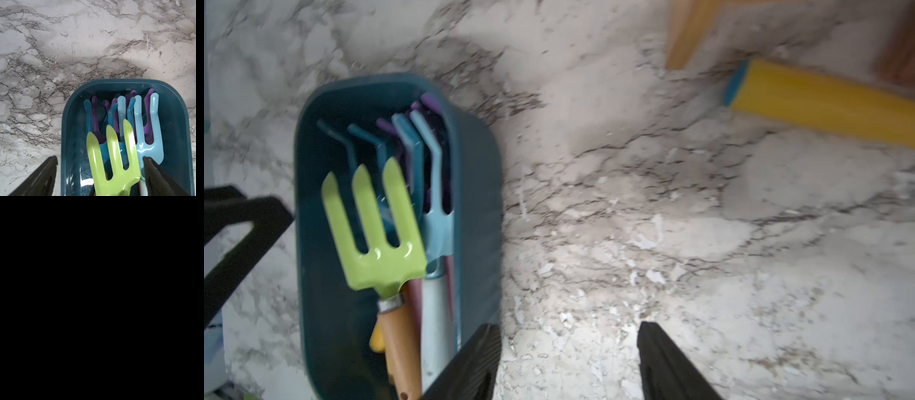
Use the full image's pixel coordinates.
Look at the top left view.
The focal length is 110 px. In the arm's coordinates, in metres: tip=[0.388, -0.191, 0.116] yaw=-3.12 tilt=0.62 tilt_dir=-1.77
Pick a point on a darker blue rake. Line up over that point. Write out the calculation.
Darker blue rake: pixel (88, 115)
Spot straight below the gripper: (94, 149)
Offset right in the picture ~ -0.006 m
Offset up in the picture ~ 0.037 m
Picture right, in the arm's axes = (cos(yaw), sin(yaw)) = (cos(-3.12), sin(-3.12)) = (-1.000, -0.022)
Picture up, in the arm's axes = (-sin(yaw), cos(yaw)) = (0.022, -1.000)
Move = offset right * picture right + offset up * picture up = -0.006 * (-1.000, -0.022) + 0.037 * (0.022, -1.000) = (0.007, -0.037) m
Goal = tip + move = (0.388, -0.191) + (0.007, -0.037) = (0.395, -0.228) m
Distance to move = sqrt(0.007**2 + (-0.037)**2) = 0.038 m
Lined up to begin with (within 0.02 m)? 0.038 >= 0.02, so no
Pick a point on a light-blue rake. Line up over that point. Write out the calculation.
Light-blue rake: pixel (152, 153)
Spot straight below the gripper: (94, 149)
Offset right in the picture ~ 0.090 m
Offset up in the picture ~ -0.016 m
Picture right, in the arm's axes = (cos(yaw), sin(yaw)) = (cos(-3.12), sin(-3.12)) = (-1.000, -0.022)
Picture up, in the arm's axes = (-sin(yaw), cos(yaw)) = (0.022, -1.000)
Move = offset right * picture right + offset up * picture up = 0.090 * (-1.000, -0.022) + (-0.016) * (0.022, -1.000) = (-0.090, 0.014) m
Goal = tip + move = (0.388, -0.191) + (-0.090, 0.014) = (0.298, -0.177) m
Distance to move = sqrt((-0.090)**2 + 0.014**2) = 0.091 m
Lined up to begin with (within 0.02 m)? 0.091 >= 0.02, so no
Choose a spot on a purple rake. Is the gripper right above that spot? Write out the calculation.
Purple rake: pixel (149, 129)
Spot straight below the gripper: (94, 149)
Offset right in the picture ~ 0.089 m
Offset up in the picture ~ 0.016 m
Picture right, in the arm's axes = (cos(yaw), sin(yaw)) = (cos(-3.12), sin(-3.12)) = (-1.000, -0.022)
Picture up, in the arm's axes = (-sin(yaw), cos(yaw)) = (0.022, -1.000)
Move = offset right * picture right + offset up * picture up = 0.089 * (-1.000, -0.022) + 0.016 * (0.022, -1.000) = (-0.089, -0.018) m
Goal = tip + move = (0.388, -0.191) + (-0.089, -0.018) = (0.299, -0.209) m
Distance to move = sqrt((-0.089)**2 + (-0.018)**2) = 0.091 m
Lined up (within 0.02 m)? 0.091 >= 0.02, so no
